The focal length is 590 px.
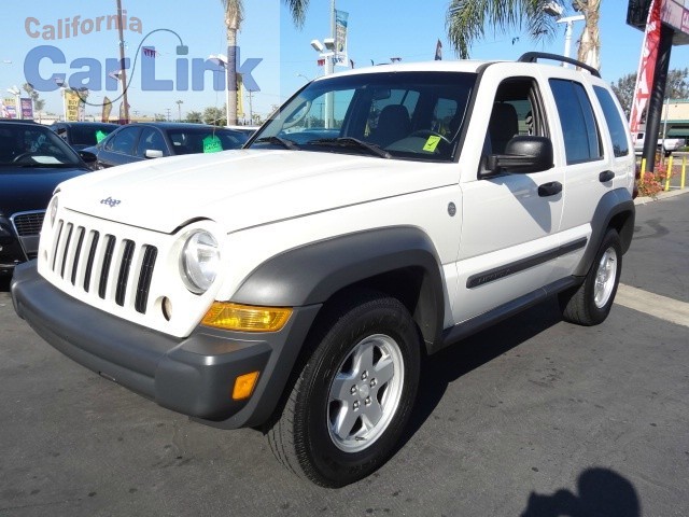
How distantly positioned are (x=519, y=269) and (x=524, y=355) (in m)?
1.00

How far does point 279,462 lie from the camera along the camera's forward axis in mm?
2674

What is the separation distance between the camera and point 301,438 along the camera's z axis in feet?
7.76

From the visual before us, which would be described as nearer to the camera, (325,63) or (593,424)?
(593,424)

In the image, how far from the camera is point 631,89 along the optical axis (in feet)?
256

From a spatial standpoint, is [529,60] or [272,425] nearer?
[272,425]

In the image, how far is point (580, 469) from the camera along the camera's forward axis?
2.83 metres

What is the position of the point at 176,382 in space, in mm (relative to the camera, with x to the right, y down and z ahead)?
(-595, 439, 2094)

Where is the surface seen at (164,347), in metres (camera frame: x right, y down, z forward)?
(-0.67, 0.33, 2.20)

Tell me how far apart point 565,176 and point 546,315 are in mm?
1746

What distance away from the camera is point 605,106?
4715 mm

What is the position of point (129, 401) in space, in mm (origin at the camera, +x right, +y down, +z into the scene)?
(-1216, 808, 3357)

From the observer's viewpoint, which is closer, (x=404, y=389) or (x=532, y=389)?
(x=404, y=389)

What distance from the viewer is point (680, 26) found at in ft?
46.1

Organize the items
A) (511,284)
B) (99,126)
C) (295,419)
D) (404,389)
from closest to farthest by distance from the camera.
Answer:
(295,419)
(404,389)
(511,284)
(99,126)

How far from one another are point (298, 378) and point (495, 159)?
1608 millimetres

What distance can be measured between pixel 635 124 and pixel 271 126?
1278 cm

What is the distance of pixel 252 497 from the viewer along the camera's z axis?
2.55 metres

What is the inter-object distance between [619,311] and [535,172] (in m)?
2.56

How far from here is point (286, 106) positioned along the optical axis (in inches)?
169

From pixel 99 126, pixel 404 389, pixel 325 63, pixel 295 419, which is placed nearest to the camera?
pixel 295 419

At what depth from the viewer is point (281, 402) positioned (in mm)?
2350

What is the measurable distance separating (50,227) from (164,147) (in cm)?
492
